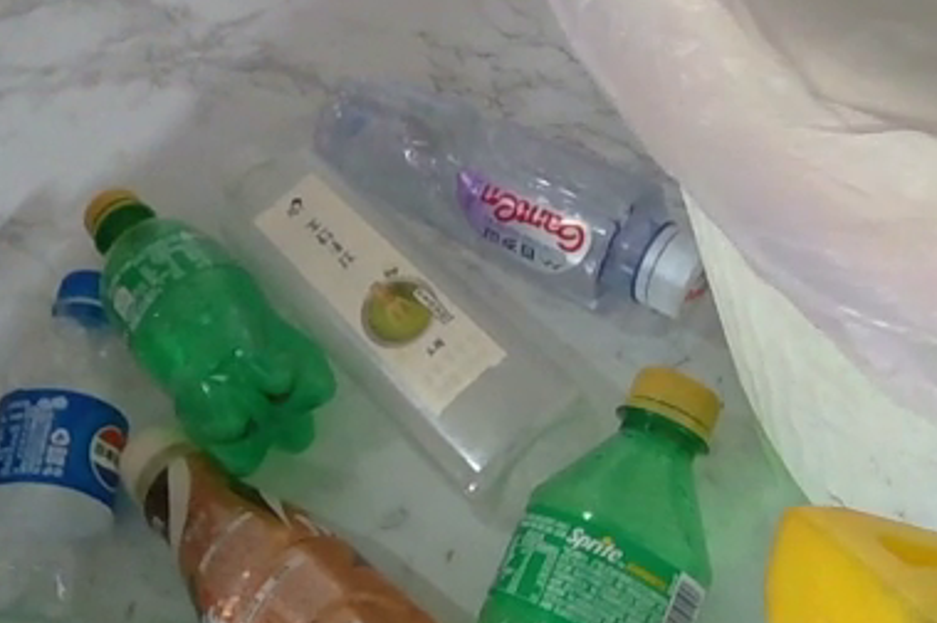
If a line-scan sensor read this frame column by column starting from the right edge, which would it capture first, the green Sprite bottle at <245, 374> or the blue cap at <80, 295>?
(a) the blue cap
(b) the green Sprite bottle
(b)
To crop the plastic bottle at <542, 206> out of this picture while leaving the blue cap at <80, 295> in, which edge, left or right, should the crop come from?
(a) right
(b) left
(a)
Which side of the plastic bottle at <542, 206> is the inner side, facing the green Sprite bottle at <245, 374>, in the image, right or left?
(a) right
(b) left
(b)
